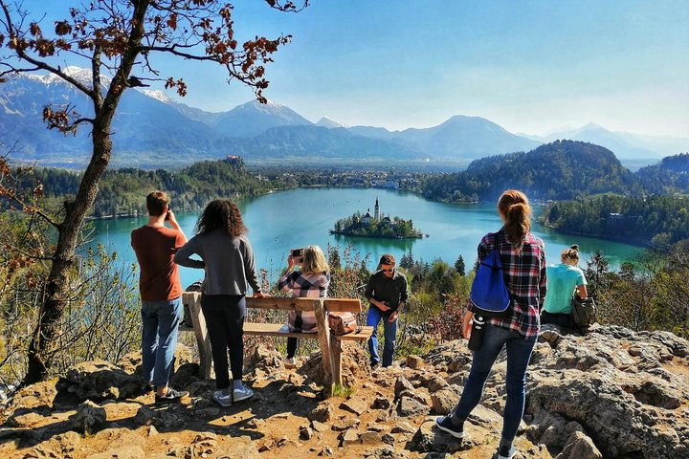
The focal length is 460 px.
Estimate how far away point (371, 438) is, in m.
2.99
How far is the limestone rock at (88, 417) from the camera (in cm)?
303.1
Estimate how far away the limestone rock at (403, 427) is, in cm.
311.7
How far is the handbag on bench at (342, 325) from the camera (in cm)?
377.0
